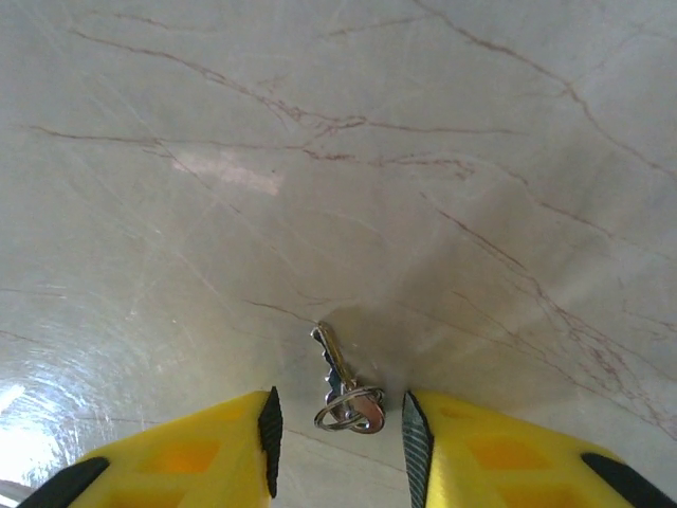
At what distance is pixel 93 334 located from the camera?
103mm

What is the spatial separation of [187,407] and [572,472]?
3.54 inches

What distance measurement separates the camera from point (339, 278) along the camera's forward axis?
0.256 feet

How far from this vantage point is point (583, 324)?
0.072 metres

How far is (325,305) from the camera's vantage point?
0.082 m

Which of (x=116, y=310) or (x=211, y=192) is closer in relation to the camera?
(x=211, y=192)

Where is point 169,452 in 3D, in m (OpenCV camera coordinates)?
(-0.028, 0.034, 0.070)

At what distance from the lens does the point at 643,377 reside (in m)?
0.074

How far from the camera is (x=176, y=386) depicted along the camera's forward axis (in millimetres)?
107

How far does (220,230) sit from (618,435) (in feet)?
0.290

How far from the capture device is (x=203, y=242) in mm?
81

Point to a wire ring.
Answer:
[357, 417]

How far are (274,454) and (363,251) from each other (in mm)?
48

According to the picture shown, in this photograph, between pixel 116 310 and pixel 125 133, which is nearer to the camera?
pixel 125 133

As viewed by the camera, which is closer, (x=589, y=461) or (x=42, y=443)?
(x=589, y=461)

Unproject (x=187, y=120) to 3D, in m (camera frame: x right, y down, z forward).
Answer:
(-0.024, -0.023, 0.069)

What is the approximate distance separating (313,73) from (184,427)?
64 mm

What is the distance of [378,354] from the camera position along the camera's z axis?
8.5 centimetres
